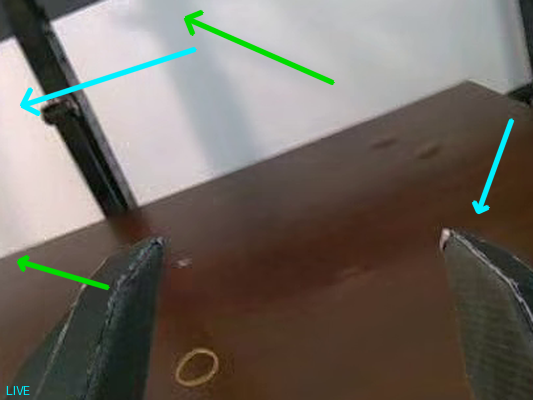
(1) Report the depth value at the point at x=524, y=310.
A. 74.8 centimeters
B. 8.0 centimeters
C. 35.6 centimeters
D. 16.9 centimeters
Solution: B.
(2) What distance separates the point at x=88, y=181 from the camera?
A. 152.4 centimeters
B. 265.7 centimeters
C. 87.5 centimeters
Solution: C.
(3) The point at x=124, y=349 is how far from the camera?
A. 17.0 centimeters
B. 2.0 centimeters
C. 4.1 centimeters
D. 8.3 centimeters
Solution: D.
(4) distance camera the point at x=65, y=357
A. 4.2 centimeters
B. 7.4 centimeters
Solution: B.
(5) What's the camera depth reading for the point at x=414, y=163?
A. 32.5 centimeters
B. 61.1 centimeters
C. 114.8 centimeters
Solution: B.
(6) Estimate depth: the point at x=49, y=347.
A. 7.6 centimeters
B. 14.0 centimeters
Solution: A.
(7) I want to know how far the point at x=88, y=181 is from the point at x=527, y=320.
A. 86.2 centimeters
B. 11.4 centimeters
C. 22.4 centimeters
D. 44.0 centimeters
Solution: A.
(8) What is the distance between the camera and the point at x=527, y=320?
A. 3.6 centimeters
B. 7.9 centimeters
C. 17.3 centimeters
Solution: B.
